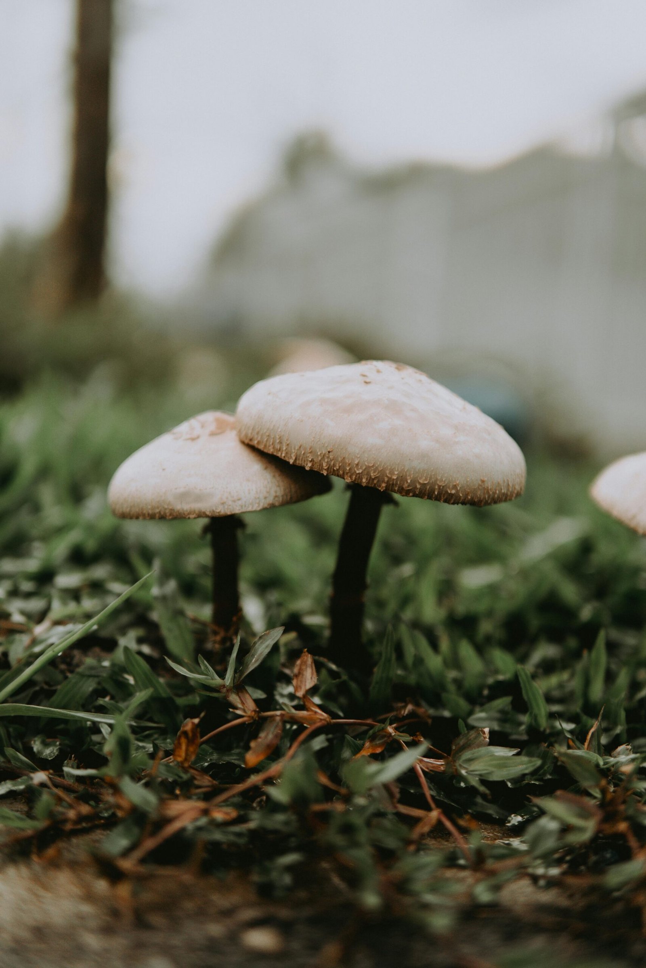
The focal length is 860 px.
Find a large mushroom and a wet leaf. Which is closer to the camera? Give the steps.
Large mushroom: pixel (378, 456), depth ≈ 29.7 cm
Wet leaf: pixel (533, 700), depth ≈ 34.8 cm
Comparison: 29.7 < 34.8
Answer: large mushroom
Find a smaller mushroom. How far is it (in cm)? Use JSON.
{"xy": [210, 494], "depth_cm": 31.3}
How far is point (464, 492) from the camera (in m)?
0.302
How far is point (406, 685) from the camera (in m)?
0.374
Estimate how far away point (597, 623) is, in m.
0.457
